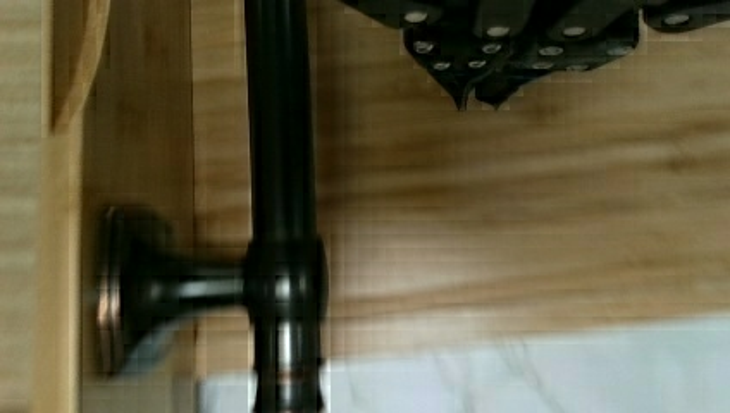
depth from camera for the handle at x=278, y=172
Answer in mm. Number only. 175
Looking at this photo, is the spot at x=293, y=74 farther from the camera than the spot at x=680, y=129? no
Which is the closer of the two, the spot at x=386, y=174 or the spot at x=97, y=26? spot at x=97, y=26
